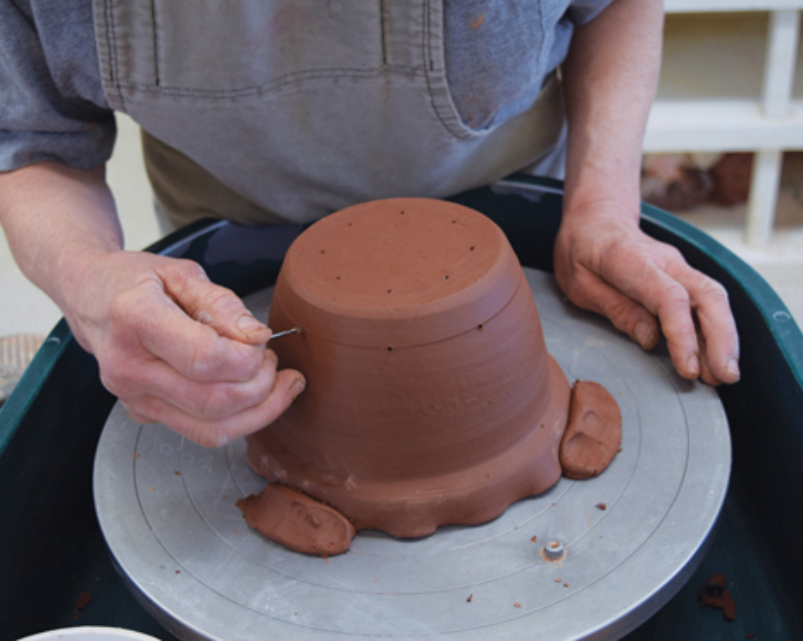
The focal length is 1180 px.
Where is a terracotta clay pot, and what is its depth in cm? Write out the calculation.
Pixel: (410, 371)
Opposite edges: (376, 202), (445, 522)
Size in pixels = sqrt((445 - 376)^2 + (522 - 202)^2) = 327 px
Real size ≈ 18.5 cm
Depth = focal length * real size / size in pixels = 1180 * 18.5 / 327 = 66.8 cm
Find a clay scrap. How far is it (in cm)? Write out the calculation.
Pixel: (297, 521)
Opposite edges: (240, 500), (350, 541)
Size in pixels = sqrt((350 - 240)^2 + (541 - 500)^2) = 117 px
Real size ≈ 6.7 cm
Depth = focal length * real size / size in pixels = 1180 * 6.7 / 117 = 67.6 cm
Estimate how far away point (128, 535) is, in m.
0.682
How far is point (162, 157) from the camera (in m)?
0.912
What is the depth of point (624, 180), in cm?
84.5
